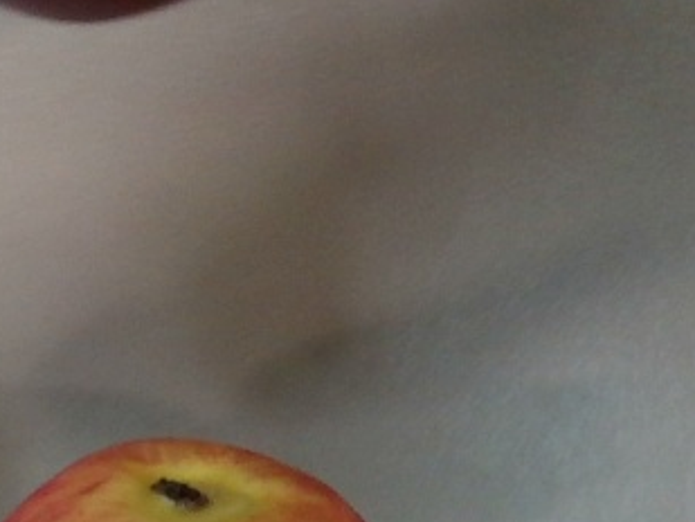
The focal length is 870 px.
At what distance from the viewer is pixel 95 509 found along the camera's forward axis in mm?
118

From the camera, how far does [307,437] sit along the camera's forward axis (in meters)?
0.168

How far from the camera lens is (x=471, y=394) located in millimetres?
160

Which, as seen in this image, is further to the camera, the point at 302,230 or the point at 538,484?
the point at 538,484

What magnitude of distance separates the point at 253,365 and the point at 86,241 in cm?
3.8

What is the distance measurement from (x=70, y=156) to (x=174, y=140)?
0.017 meters

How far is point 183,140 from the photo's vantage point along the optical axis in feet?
0.427

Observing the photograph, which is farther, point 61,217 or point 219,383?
point 219,383

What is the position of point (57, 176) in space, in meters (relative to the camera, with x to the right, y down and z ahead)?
(-0.046, -0.013, 0.134)

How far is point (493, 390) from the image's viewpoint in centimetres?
16.0

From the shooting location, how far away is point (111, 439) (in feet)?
0.554

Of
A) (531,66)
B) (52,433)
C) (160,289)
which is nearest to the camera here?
(531,66)

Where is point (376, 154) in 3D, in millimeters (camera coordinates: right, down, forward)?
(4, -16, 132)

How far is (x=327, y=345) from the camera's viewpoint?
0.154 m

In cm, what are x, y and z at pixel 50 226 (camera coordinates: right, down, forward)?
(-4.9, -0.6, 13.9)

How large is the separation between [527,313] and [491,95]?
0.040 m

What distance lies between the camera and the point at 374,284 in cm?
14.6

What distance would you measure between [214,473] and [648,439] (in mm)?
83

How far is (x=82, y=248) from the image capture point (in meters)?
0.142

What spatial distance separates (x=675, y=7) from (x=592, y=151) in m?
0.022

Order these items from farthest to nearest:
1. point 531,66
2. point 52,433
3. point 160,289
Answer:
point 52,433
point 160,289
point 531,66

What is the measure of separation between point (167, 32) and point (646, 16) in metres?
0.064

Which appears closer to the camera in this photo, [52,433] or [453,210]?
[453,210]
